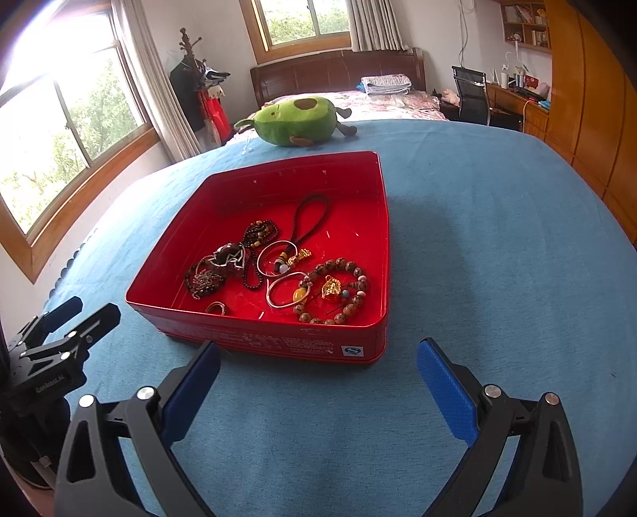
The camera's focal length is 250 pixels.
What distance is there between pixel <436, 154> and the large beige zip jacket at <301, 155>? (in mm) Large beige zip jacket not visible
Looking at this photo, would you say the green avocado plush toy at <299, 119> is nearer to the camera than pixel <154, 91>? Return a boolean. True
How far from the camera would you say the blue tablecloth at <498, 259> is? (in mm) About 212mm
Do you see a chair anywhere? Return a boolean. True
